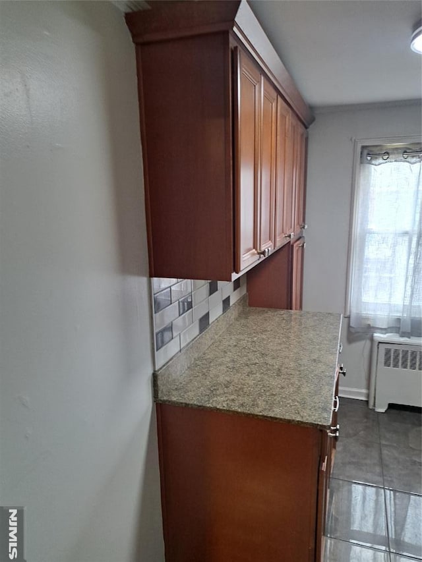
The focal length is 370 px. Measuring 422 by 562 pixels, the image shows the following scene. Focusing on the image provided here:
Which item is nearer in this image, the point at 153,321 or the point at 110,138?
the point at 110,138

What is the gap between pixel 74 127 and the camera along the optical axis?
909 mm

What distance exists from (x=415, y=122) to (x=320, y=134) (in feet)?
2.14

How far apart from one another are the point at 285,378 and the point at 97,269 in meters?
0.91

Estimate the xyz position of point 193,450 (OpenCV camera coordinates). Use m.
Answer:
(-0.07, 0.65, 1.40)

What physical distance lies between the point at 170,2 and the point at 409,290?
8.55 feet

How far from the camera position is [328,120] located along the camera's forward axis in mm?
2848

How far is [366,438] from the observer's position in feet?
8.75

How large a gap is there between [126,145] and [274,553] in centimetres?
154

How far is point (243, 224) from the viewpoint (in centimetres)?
128

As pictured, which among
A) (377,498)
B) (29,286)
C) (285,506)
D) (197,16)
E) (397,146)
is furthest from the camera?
(397,146)

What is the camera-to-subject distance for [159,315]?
4.52 ft

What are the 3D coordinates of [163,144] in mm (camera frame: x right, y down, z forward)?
(-152, -441, 1189)

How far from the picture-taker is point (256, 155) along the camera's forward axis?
1.38 meters

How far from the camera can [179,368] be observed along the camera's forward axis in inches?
60.5

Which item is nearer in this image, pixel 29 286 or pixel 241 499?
pixel 29 286

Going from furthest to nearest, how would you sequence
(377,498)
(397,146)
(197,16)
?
(397,146)
(377,498)
(197,16)

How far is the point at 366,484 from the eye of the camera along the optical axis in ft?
7.33

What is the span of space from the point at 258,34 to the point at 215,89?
299mm

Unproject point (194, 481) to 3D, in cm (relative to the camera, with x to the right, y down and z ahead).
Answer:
(-6, 77, 142)

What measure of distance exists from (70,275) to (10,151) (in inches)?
12.0

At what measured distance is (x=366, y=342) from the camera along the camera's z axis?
308 centimetres

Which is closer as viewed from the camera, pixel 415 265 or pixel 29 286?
pixel 29 286
